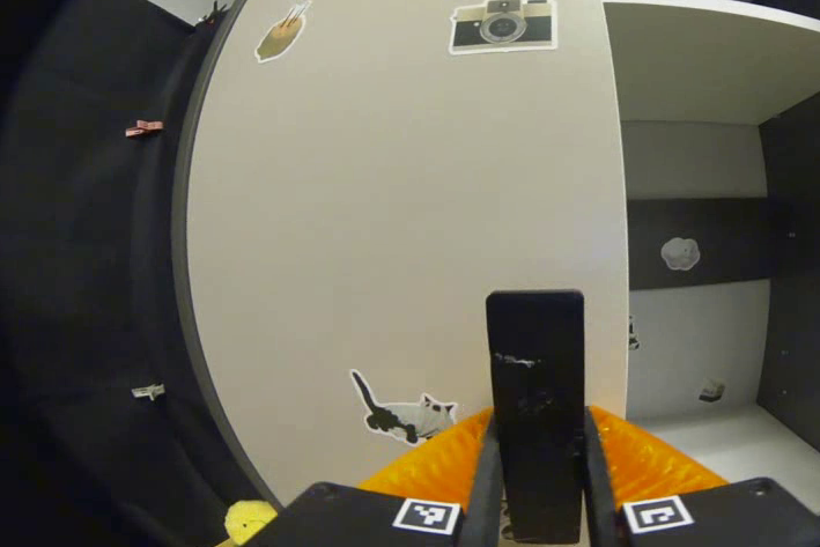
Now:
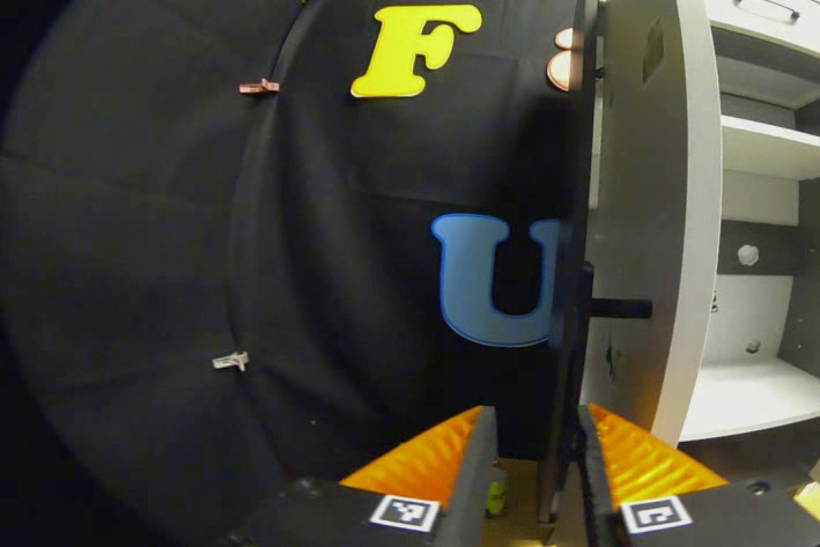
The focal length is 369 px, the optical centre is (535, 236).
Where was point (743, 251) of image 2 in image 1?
[670, 248]
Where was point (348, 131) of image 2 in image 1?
hidden
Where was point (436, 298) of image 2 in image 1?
hidden
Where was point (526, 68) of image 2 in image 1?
hidden
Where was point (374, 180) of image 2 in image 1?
hidden
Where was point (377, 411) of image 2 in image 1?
hidden
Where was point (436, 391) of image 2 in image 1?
hidden
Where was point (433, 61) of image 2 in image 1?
hidden
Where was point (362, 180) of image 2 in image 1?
hidden
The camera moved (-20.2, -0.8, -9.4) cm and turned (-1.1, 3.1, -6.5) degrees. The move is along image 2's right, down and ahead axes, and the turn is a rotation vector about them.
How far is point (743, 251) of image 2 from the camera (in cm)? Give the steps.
Match in image 1: (670, 248)
Lens distortion: too large to triangulate
Estimated depth ≈ 56.2 cm
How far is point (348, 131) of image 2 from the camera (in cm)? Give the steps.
Match in image 1: hidden, so can't triangulate
Estimated depth ≈ 62.5 cm
